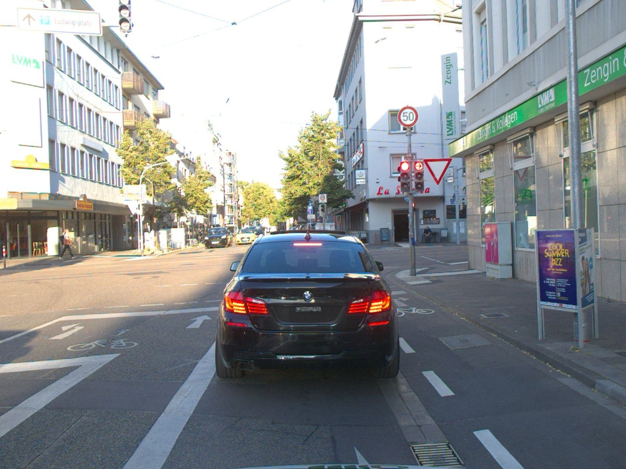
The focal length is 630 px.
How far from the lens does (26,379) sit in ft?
21.8

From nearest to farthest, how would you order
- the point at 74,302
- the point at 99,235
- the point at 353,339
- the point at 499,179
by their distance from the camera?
1. the point at 353,339
2. the point at 74,302
3. the point at 499,179
4. the point at 99,235

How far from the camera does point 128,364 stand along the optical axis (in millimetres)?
7252

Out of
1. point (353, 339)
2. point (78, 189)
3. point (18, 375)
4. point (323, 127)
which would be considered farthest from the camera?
point (323, 127)

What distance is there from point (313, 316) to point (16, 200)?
3160 centimetres

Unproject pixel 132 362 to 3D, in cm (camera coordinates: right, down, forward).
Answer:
(-211, 143, 744)

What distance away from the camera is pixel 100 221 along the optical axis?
46271 mm

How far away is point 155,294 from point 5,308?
3.15m

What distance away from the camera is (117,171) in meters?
51.3

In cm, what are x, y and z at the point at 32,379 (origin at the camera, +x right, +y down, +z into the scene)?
(-295, 145, 671)

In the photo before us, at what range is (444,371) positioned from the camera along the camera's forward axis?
264 inches

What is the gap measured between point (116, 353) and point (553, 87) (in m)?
8.66

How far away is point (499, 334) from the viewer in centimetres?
833

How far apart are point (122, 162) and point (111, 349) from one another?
4719cm

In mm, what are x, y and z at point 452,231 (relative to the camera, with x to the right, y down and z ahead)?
(10366, -241, 46873)

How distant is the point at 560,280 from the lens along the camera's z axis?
23.6ft

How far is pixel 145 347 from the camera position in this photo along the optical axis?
8.31 m

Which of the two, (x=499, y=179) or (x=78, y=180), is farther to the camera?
(x=78, y=180)

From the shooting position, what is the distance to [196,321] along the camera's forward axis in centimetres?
1076

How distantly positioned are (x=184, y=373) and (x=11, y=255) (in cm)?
3291

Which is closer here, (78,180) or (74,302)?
(74,302)

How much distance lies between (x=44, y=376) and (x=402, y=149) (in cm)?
4184

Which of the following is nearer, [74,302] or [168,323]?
[168,323]
